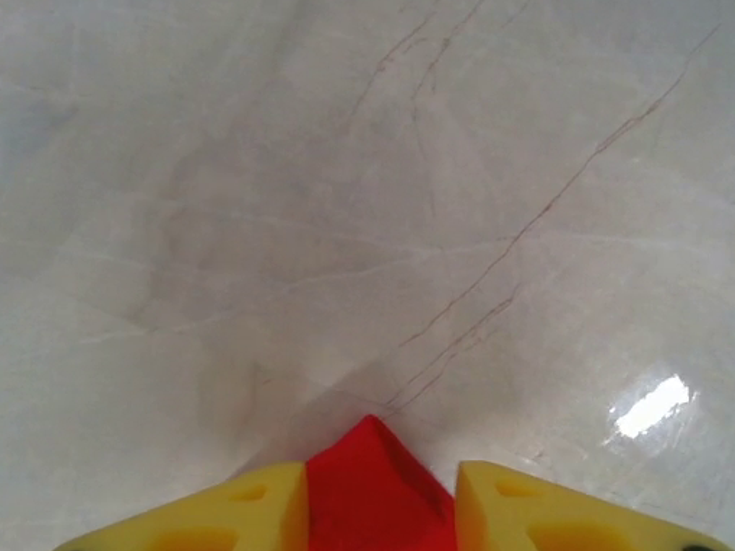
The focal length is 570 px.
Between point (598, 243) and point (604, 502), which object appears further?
point (598, 243)

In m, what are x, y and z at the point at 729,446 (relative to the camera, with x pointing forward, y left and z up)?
(0.107, -0.070, -0.033)

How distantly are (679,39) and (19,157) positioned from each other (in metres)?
0.110

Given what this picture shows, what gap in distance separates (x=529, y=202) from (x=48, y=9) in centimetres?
8.3

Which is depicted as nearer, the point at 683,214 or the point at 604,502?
the point at 604,502

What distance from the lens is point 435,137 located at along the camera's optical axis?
9.4cm

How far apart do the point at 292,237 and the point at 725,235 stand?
76 millimetres

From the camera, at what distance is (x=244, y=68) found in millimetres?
91

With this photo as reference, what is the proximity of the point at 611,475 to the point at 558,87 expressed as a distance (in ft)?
0.237

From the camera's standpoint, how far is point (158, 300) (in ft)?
0.319

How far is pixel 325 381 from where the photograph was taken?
0.332ft

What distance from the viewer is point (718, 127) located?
0.314 feet

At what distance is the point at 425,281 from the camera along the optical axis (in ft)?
0.324

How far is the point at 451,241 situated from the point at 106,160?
0.059 meters

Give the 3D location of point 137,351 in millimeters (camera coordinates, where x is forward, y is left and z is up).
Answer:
(99, 40, -13)

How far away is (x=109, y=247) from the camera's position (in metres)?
0.095

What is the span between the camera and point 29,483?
10.2 centimetres

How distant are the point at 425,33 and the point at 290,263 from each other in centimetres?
4.4

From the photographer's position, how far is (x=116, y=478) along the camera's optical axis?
10.3 cm

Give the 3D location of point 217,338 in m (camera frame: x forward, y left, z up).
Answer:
(0.099, 0.026, -0.011)
